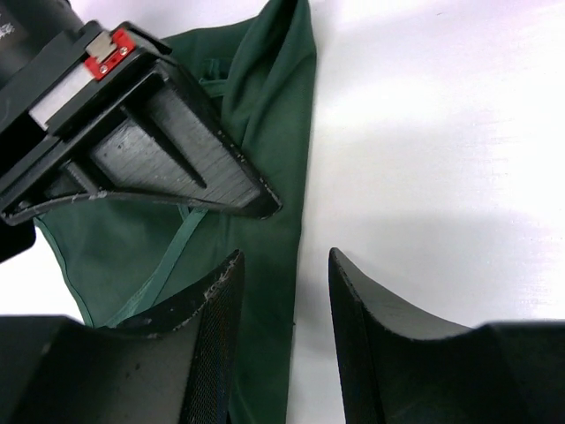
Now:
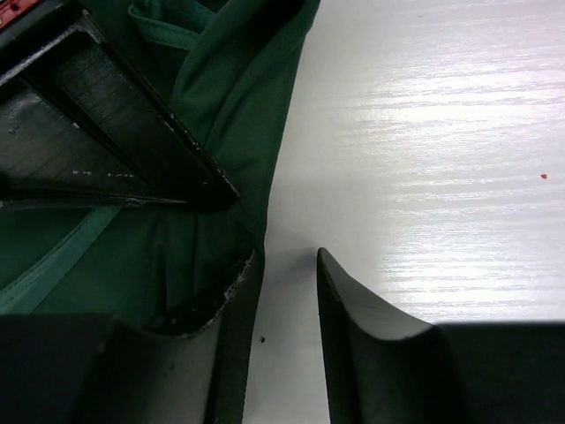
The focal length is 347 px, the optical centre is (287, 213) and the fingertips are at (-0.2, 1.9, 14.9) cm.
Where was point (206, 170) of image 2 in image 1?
[247, 178]
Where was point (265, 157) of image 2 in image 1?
[294, 165]
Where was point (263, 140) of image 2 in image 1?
[290, 150]
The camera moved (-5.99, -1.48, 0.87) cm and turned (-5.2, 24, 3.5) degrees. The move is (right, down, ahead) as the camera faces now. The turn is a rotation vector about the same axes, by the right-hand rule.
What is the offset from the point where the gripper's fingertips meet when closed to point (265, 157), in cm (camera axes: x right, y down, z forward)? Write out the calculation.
Same point in image 1: (294, 165)
Lens distortion: small
Without the rotation = (294, 165) rotated by (5.2, -24, -3.5) degrees = (135, 131)
Shift in x = 135 - 265 = -130 px
Pixels from centre = 135 - 287 = -152 px
Depth = (focal length * move right - pixels from centre * move ahead) / shift = (347 * (-5.99) - (-152) * 0.87) / (-130) = (-2078.53 - (-132.24)) / (-130) = -1946.29 / (-130) = 15.0 cm
Right of the camera = (x - centre x) * depth / focal length = (265 - 287) * 15.0 / 347 = -1.0 cm
Down from the camera = (y - centre y) * depth / focal length = (157 - 213) * 15.0 / 347 = -2.4 cm
Offset = (right, down, depth) - fingertips = (-1.0, -2.4, 15.0) - (-0.2, 1.9, 14.9) = (-0.8, -4.3, 0.1) cm
Between the fingers? no
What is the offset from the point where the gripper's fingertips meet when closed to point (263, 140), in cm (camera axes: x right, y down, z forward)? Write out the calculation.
Same point in image 1: (290, 150)
Lens distortion: small
Without the rotation = (290, 150) rotated by (5.2, -24, -3.5) degrees = (129, 114)
Shift in x = 129 - 263 = -134 px
Pixels from centre = 129 - 287 = -158 px
Depth = (focal length * move right - pixels from centre * move ahead) / shift = (347 * (-5.99) - (-158) * 0.87) / (-134) = (-2078.53 - (-137.46)) / (-134) = -1941.07 / (-134) = 14.5 cm
Right of the camera = (x - centre x) * depth / focal length = (263 - 287) * 14.5 / 347 = -1.0 cm
Down from the camera = (y - centre y) * depth / focal length = (140 - 213) * 14.5 / 347 = -3.1 cm
Offset = (right, down, depth) - fingertips = (-1.0, -3.1, 14.5) - (-0.2, 1.9, 14.9) = (-0.8, -5.0, -0.4) cm
Between the fingers? no
